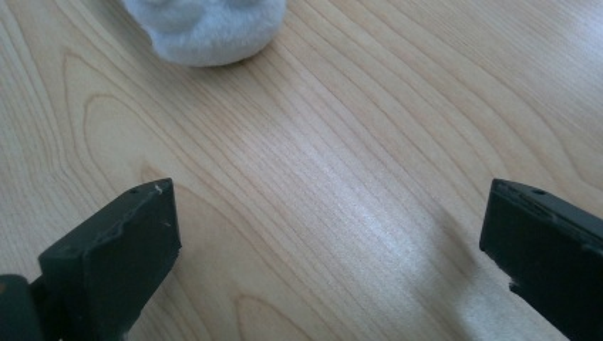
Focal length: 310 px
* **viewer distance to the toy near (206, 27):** 9.9 cm
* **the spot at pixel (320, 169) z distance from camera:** 11.4 cm
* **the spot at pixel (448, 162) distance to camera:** 11.5 cm
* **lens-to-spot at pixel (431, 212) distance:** 10.8 cm
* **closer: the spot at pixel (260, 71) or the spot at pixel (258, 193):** the spot at pixel (258, 193)
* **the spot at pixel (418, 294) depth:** 9.8 cm
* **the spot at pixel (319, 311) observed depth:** 9.6 cm
